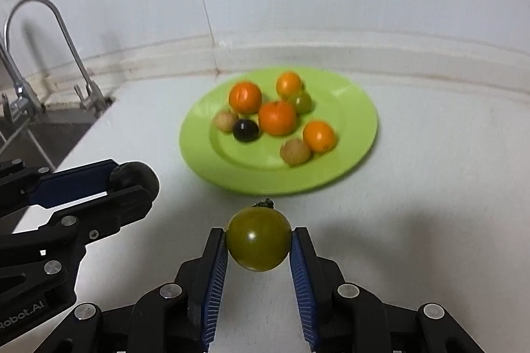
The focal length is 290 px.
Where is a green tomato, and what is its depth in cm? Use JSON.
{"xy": [259, 238], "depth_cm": 10.2}
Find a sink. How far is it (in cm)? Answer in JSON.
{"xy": [33, 136], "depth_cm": 55.6}
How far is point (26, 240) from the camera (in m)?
0.077
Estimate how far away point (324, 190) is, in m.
0.254
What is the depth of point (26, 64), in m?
0.575
